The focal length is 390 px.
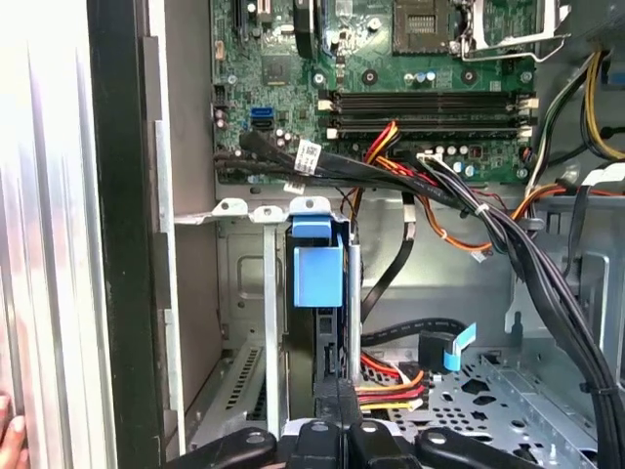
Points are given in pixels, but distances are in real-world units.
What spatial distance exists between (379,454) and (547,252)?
0.229 metres

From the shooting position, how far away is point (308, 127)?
0.298m

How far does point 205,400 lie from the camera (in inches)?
9.51

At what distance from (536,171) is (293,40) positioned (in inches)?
8.15

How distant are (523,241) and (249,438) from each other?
0.197 meters

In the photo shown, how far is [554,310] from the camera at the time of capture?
0.202m

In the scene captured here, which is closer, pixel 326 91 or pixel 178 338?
pixel 178 338

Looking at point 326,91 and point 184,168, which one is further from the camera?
point 326,91

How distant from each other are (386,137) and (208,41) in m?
0.162

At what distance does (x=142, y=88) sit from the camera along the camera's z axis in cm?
14.6

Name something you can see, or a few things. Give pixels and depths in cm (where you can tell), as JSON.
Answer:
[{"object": "disk wire", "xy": [391, 390]}, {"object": "light blue plug", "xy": [454, 346], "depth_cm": 14.6}, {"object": "green motherboard", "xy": [430, 59], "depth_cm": 29.1}]

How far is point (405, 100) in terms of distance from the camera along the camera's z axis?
11.30 inches

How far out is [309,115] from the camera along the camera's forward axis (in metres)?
0.297

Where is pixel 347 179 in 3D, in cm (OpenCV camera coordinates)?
(2.2, -3.6, 23.8)

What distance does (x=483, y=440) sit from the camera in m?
0.227

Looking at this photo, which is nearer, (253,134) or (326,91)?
(253,134)

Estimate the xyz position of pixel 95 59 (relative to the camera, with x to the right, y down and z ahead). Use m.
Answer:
(-0.081, -0.067, 0.143)

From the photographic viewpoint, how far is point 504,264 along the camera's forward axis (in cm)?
32.3
